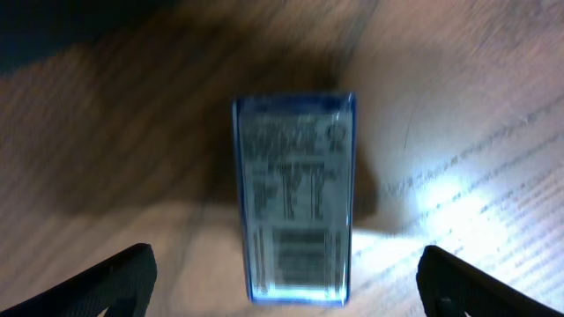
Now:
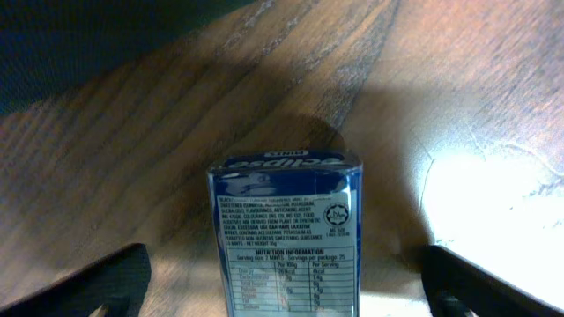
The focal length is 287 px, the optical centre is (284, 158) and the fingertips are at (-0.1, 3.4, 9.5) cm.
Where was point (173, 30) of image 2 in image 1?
out of view
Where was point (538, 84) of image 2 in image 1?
[503, 39]
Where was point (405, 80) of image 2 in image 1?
[394, 34]
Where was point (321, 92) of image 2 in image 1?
[322, 45]
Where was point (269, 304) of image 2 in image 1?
[277, 213]
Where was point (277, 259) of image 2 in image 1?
[285, 172]
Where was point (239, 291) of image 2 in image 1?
[252, 201]
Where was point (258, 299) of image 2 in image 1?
[268, 209]
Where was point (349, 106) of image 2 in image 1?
[347, 56]
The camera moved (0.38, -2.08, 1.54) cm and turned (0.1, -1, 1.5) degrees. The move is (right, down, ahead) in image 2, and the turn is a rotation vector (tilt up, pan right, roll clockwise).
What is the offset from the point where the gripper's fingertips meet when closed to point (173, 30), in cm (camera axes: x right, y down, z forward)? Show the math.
In image 1: out of view, so can't triangulate
Depth by eye ≈ 8.1 cm
Right of the camera = (x − centre x) × depth / focal length = (173 − 284) × 8.1 / 287 = -3.1 cm
Down from the camera = (y − centre y) × depth / focal length = (30 − 158) × 8.1 / 287 = -3.6 cm
From the fingertips = (right, down, depth) − fingertips = (-3.1, -3.6, 8.1) − (-0.1, 3.4, 9.5) = (-3.0, -7.0, -1.4) cm
Between the fingers? no
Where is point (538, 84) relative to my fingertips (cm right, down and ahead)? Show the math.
In image 1: (503, 39)
Lens distortion: small
With the camera's turn undone = (503, 39) rotated by (-0.1, 1, -1.5) degrees = (508, 32)
Disparity in y = 32 − 84 = -52 px
Pixels from centre = 32 − 158 = -126 px
Depth = (focal length × move down − pixels from centre × move ahead) / disparity = (287 × (-2.08) − (-126) × 1.54) / (-52) = (-596.96 − (-194.04)) / (-52) = -402.92 / (-52) = 7.7 cm
Right of the camera = (x − centre x) × depth / focal length = (538 − 284) × 7.7 / 287 = 6.8 cm
Down from the camera = (y − centre y) × depth / focal length = (84 − 158) × 7.7 / 287 = -2.0 cm
From the fingertips = (right, down, depth) − fingertips = (6.8, -2.0, 7.7) − (-0.1, 3.4, 9.5) = (6.9, -5.4, -1.8) cm
Between the fingers? no
